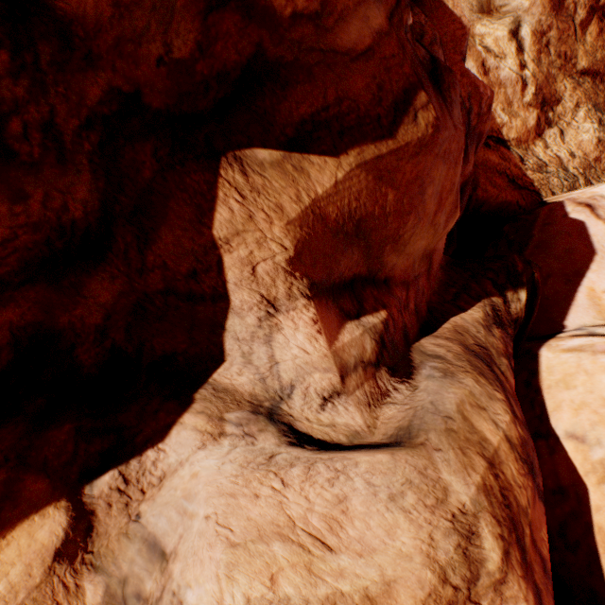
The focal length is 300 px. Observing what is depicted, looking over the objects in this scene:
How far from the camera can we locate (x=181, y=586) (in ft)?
5.69

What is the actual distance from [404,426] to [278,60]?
3428 millimetres

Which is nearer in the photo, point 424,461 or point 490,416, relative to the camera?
point 424,461

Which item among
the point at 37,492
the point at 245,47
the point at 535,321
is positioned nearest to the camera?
the point at 37,492

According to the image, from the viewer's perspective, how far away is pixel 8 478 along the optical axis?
1.93 m

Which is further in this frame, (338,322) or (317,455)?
(338,322)

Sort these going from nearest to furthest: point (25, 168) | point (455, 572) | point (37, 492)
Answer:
1. point (455, 572)
2. point (37, 492)
3. point (25, 168)

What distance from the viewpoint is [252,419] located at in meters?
2.31

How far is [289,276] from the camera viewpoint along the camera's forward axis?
8.55 feet

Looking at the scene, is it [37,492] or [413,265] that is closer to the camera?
[37,492]

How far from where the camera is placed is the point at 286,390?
2441 millimetres

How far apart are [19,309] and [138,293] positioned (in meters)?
0.87

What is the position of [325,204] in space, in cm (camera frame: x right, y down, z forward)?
(22, -92, 283)

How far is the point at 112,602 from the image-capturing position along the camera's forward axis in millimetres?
1824

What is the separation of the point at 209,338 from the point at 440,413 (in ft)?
6.30

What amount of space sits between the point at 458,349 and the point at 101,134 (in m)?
3.95

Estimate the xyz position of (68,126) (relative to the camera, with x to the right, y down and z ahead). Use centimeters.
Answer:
(-185, -139, 239)

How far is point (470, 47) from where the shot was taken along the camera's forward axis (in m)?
9.73

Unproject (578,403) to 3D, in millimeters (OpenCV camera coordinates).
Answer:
(3815, 1394, 4188)

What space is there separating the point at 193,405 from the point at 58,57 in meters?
2.81

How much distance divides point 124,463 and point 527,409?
5389 millimetres

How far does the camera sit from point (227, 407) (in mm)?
2342

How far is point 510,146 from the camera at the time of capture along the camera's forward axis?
34.4 ft
